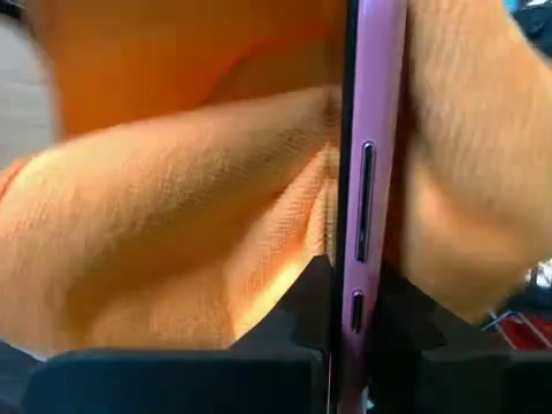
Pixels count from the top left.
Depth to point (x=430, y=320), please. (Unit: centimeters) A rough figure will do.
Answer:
About 7 cm.
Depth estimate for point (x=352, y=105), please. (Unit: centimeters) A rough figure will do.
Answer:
About 7 cm.
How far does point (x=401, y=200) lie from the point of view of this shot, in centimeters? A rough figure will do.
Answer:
About 9 cm.
